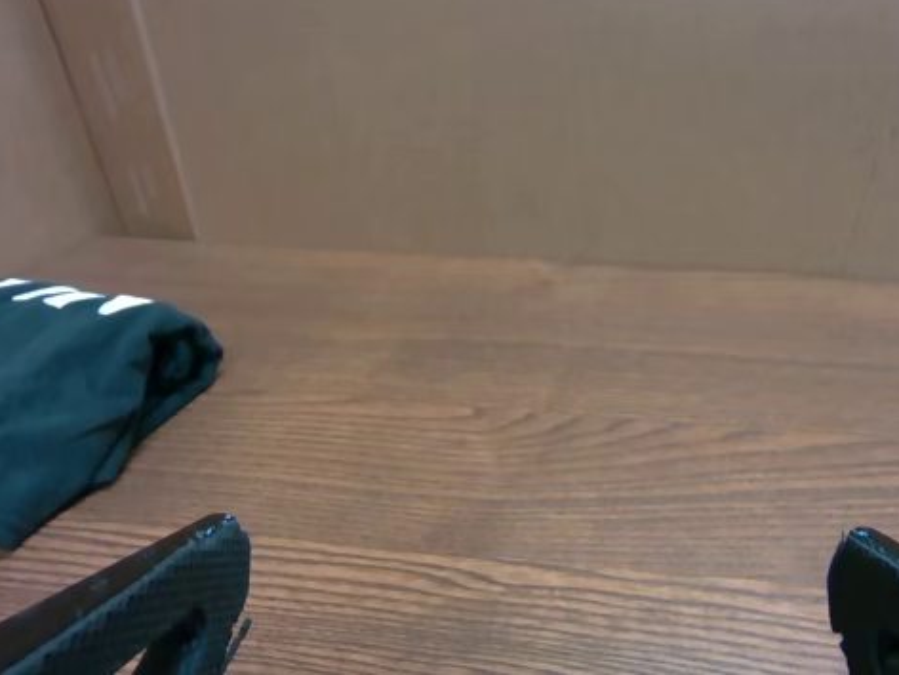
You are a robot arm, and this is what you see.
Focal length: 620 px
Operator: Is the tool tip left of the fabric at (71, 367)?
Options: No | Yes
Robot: No
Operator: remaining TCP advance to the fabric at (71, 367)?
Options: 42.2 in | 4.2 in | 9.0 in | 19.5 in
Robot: 9.0 in
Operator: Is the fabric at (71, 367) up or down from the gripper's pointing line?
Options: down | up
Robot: down
